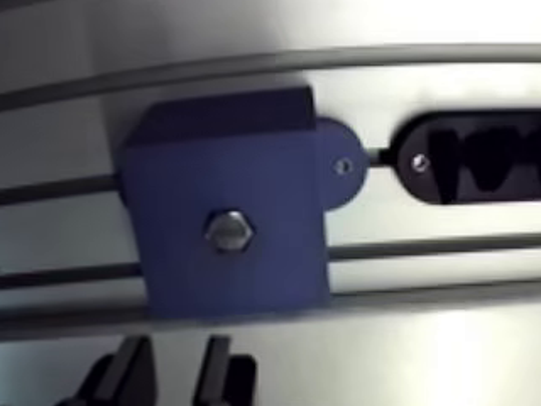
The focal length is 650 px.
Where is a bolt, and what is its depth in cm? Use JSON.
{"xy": [229, 232], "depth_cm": 24.5}
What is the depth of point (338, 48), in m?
0.28
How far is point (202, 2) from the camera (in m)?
0.26
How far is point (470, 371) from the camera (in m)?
0.36
